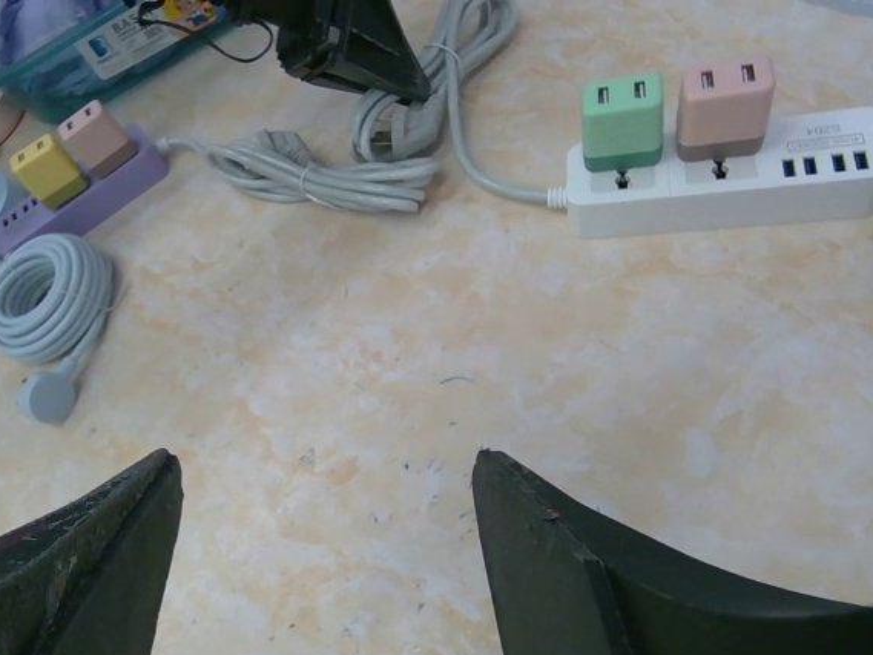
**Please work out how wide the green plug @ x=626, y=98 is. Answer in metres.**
Around 0.040 metres across.

